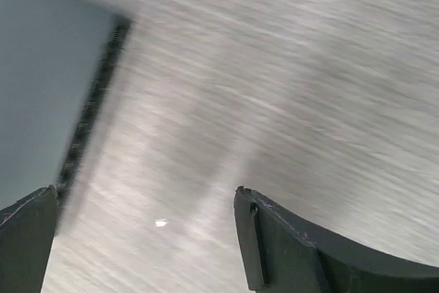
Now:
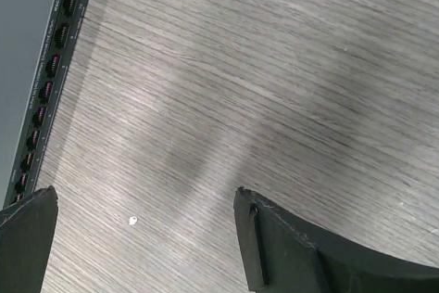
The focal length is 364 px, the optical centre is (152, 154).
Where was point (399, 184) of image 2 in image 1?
[390, 184]
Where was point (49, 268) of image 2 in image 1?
[77, 272]
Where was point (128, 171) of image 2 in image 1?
[157, 179]
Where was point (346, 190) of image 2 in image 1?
[346, 189]
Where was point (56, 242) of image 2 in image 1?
[84, 245]
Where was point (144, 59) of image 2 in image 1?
[175, 84]
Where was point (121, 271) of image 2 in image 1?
[148, 270]
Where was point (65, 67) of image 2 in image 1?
[104, 89]
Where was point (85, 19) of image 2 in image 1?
[124, 50]
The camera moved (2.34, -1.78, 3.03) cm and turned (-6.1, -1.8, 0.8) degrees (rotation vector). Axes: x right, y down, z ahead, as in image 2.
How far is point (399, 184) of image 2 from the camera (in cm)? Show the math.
In image 1: (390, 184)
Lens distortion: small
Corrected for the turn = (390, 184) rotated by (6.1, 1.8, -0.8) degrees = (406, 142)
Parallax in y = 142 - 184 = -42 px
Pixels from centre = 142 - 154 = -12 px
Depth = (focal length * move down - pixels from centre * move ahead) / parallax = (364 * (-1.78) - (-12) * 3.03) / (-42) = (-647.92 - (-36.36)) / (-42) = -611.56 / (-42) = 14.6 cm
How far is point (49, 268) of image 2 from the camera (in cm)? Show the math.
In image 1: (77, 272)
Lens distortion: small
Corrected for the turn = (77, 272) rotated by (6.1, 1.8, -0.8) degrees = (92, 231)
Parallax in x = 92 - 49 = 43 px
Pixels from centre = 92 - 152 = -60 px
Depth = (focal length * move right - pixels from centre * move ahead) / parallax = (364 * 2.34 - (-60) * 3.03) / 43 = (851.76 - (-181.8)) / 43 = 1033.56 / 43 = 24.0 cm
